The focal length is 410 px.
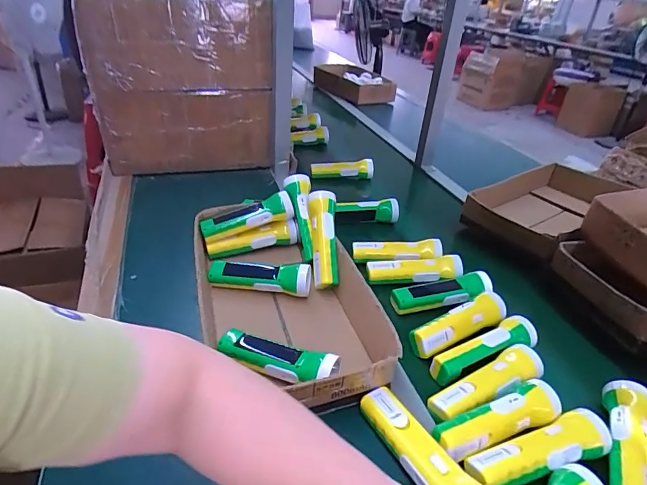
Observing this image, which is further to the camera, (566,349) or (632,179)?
(632,179)

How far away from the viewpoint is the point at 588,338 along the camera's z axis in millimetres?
695

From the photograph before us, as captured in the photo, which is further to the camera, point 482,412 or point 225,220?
point 225,220

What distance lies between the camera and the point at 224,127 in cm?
104.7

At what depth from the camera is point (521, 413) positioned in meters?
0.492

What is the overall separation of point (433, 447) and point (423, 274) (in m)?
0.343

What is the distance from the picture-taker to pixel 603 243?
2.421 feet

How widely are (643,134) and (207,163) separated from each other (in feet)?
4.034

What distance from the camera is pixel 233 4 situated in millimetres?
977

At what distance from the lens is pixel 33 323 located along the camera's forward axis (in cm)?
24.2

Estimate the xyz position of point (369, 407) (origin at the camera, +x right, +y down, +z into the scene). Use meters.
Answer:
(0.054, 0.196, 0.489)

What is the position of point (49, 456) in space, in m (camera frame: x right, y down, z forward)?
(-0.164, 0.128, 0.247)

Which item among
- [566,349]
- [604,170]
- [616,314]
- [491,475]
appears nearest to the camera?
[491,475]

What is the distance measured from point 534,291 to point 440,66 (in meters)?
0.865

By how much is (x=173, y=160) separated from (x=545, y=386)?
0.932 metres

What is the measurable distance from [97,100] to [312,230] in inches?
24.63

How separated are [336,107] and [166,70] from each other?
1141 millimetres

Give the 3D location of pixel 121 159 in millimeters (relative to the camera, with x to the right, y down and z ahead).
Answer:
(-504, -206, 1029)

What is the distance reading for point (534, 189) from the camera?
1.142 meters

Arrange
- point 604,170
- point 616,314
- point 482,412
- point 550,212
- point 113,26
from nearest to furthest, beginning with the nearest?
1. point 482,412
2. point 616,314
3. point 113,26
4. point 550,212
5. point 604,170

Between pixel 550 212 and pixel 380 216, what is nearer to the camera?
pixel 380 216

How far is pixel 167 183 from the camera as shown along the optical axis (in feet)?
3.527

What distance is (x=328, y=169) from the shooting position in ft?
3.683
